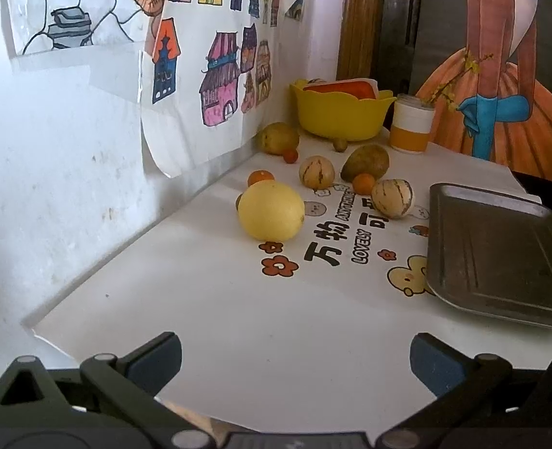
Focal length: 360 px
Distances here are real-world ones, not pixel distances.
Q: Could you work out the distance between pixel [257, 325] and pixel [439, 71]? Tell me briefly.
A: About 96.7 cm, straight-line.
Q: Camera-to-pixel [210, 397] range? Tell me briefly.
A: Looks like 18.0 cm.
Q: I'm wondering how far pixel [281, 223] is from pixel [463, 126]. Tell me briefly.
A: Roughly 90.5 cm in a straight line.
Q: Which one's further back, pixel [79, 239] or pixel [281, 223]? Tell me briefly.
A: Looks like pixel [281, 223].
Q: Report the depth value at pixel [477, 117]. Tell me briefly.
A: 92.9 cm from the camera.
